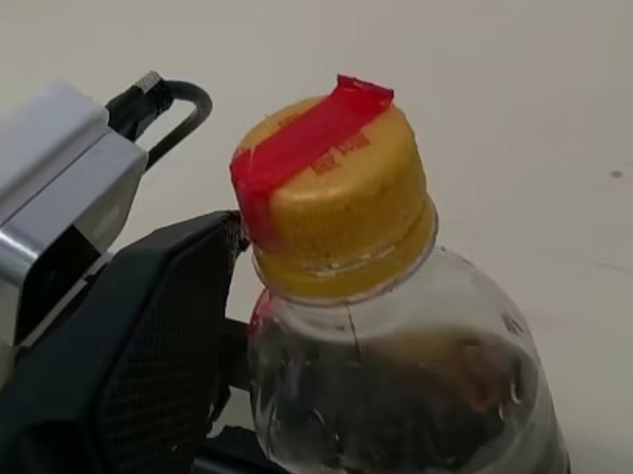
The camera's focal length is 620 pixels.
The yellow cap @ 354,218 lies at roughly 8.8 centimeters from the camera.
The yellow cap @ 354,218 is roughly 3.1 centimeters across.
